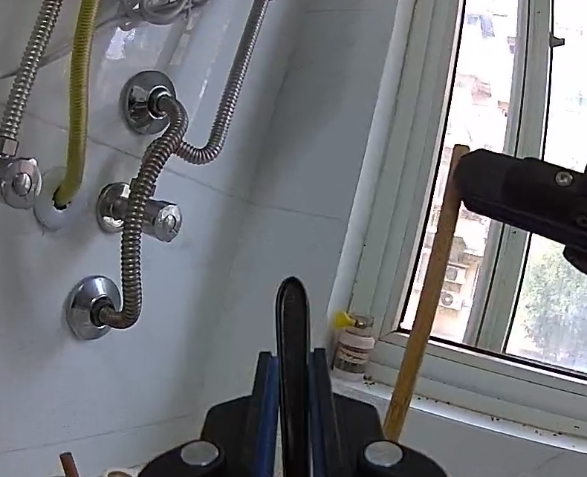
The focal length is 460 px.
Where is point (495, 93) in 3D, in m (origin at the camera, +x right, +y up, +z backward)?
(0.288, 0.211, -0.588)

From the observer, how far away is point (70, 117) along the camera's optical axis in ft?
1.01

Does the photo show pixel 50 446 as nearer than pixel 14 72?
No

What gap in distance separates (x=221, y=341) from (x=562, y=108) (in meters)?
0.58

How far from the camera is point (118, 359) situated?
1.478 feet

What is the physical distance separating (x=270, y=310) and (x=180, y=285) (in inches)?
4.72

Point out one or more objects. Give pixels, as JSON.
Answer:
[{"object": "chopstick", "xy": [423, 308]}]

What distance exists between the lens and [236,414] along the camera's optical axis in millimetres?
96

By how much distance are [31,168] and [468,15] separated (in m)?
0.64

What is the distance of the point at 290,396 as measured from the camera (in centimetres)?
10.9

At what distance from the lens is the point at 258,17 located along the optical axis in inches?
17.29

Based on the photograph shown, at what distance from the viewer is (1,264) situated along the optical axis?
313 mm

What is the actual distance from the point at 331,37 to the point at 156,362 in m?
0.48

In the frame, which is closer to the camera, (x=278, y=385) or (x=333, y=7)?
(x=278, y=385)

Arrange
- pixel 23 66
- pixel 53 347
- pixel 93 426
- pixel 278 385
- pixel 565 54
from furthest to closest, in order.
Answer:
pixel 565 54, pixel 93 426, pixel 53 347, pixel 23 66, pixel 278 385

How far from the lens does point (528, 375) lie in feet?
1.58

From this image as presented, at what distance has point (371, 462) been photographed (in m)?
0.08

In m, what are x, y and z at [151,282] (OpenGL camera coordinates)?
(-0.154, -0.047, -0.476)
